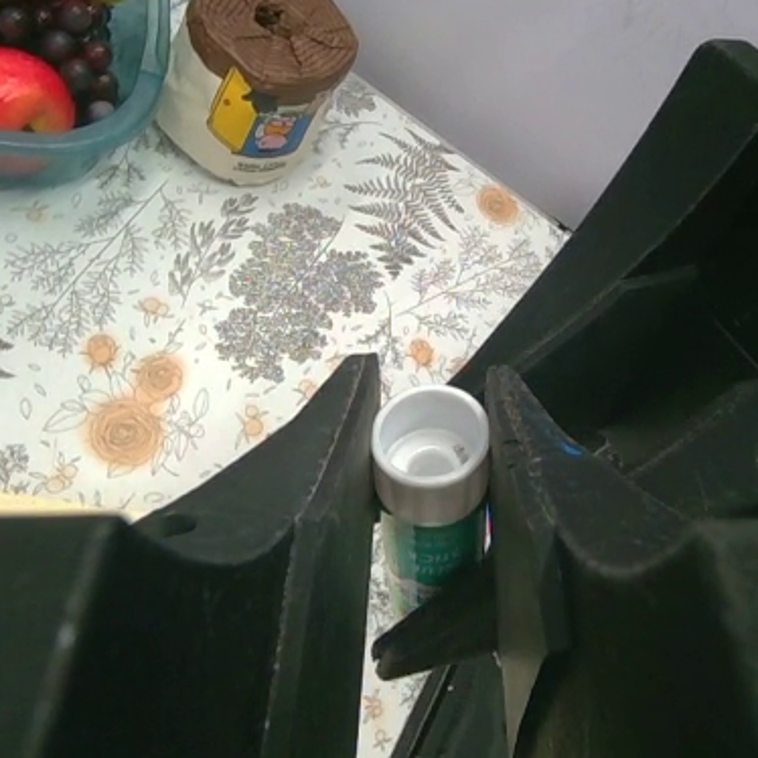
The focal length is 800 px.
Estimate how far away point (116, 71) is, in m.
0.550
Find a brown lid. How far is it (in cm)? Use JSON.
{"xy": [260, 21], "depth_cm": 54.9}
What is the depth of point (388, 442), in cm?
12.9
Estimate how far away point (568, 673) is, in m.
0.062
